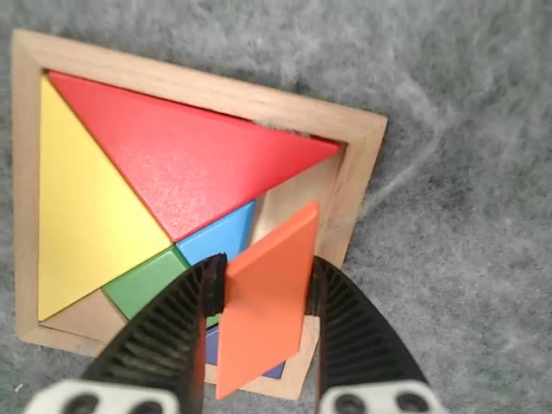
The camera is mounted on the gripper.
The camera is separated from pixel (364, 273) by 6.3 inches.
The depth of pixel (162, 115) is 5.2 inches.
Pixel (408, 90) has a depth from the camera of 5.3 inches.
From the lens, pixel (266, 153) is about 5.3 inches away.
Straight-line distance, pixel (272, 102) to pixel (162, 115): 1.5 inches.
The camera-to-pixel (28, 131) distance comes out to 5.5 inches.
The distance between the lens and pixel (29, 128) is 5.5 inches.
